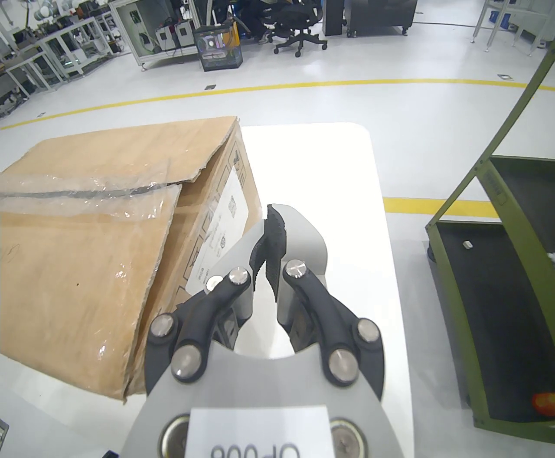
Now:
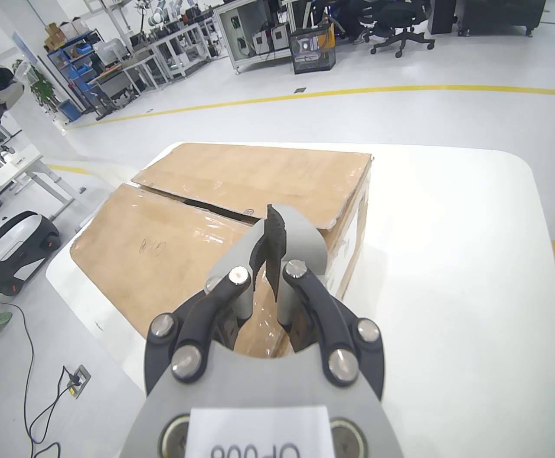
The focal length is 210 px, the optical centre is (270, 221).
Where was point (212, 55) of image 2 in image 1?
[114, 51]
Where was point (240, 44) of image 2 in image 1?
[143, 40]
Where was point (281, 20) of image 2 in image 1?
[185, 16]
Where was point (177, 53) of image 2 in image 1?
[72, 49]
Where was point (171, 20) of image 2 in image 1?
[62, 13]
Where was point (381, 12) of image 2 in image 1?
[279, 13]
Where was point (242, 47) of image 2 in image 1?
[145, 42]
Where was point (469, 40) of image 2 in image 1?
[356, 41]
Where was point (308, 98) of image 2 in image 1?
[218, 94]
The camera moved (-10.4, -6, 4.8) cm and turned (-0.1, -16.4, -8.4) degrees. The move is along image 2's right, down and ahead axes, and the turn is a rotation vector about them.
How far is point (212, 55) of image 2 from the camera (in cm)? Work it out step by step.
Match in image 1: (114, 51)
Lens distortion: too large to triangulate
Estimated depth: about 422.0 cm
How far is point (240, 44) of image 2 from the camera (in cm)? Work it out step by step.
Match in image 1: (143, 40)
Lens distortion: too large to triangulate
Estimated depth: about 291.6 cm
